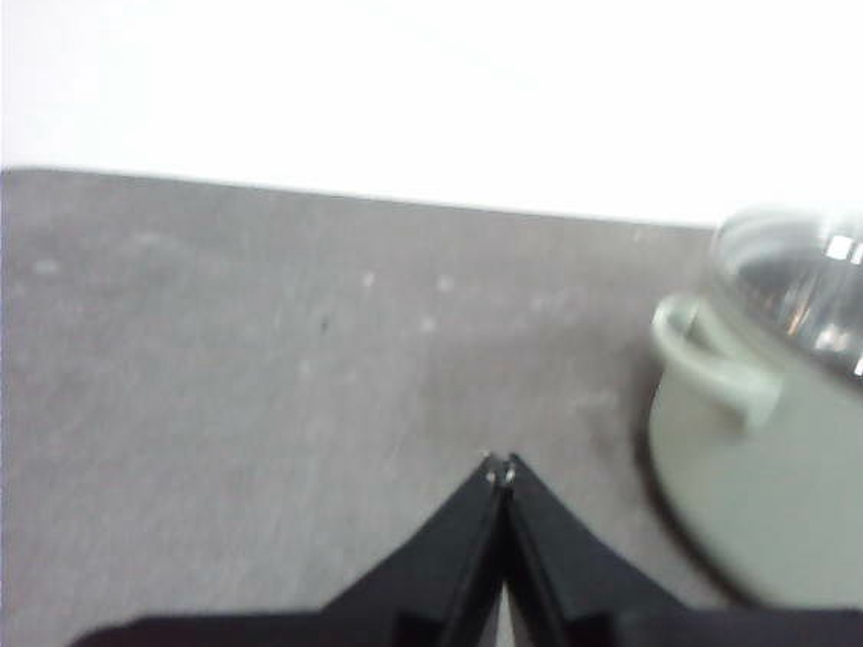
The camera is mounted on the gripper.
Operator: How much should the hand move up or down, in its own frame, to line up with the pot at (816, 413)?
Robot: Down 5.3 cm
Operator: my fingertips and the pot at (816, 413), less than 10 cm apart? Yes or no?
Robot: No
